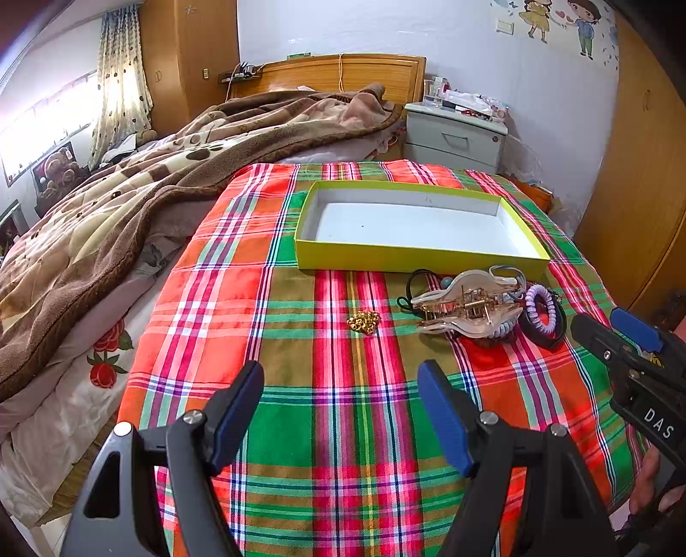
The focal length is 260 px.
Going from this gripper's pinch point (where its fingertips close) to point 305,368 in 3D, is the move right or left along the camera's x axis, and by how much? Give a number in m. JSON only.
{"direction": "left", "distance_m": 0.024}

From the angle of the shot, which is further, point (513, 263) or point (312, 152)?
point (312, 152)

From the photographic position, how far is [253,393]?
0.328ft

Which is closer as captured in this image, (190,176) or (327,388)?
(327,388)

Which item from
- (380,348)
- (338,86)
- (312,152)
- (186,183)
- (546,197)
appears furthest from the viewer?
(338,86)

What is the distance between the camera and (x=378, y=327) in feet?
0.704

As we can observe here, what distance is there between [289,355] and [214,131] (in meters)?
1.102

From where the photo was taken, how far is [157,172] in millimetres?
630

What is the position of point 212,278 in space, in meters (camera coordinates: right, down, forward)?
(-0.133, -0.017, 0.253)

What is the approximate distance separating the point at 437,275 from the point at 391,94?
1.328 meters

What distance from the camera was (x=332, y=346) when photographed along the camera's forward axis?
20.1cm

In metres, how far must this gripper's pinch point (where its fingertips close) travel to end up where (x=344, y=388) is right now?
0.056

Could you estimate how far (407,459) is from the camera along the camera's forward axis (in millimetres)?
140

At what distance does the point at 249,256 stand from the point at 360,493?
0.251 m

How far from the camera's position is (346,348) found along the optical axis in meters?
0.201

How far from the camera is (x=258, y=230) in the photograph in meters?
0.313

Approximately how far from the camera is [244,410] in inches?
3.47

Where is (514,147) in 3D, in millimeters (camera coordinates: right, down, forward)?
(823, -692, 894)

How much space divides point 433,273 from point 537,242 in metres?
0.150

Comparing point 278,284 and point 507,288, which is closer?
point 507,288

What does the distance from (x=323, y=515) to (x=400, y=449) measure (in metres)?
0.065

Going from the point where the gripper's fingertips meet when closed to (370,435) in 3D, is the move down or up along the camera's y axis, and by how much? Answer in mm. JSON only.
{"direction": "down", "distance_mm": 56}

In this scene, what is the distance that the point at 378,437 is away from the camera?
0.151 meters

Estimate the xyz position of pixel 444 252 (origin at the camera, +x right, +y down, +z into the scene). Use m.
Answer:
(0.098, -0.039, 0.230)

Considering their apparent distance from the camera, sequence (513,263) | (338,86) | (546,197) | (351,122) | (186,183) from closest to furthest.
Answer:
(513,263) → (186,183) → (351,122) → (546,197) → (338,86)

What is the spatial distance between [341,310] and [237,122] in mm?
1136

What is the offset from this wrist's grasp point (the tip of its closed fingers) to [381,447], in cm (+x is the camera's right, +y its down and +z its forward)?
(2.7, 6.3, 1.6)
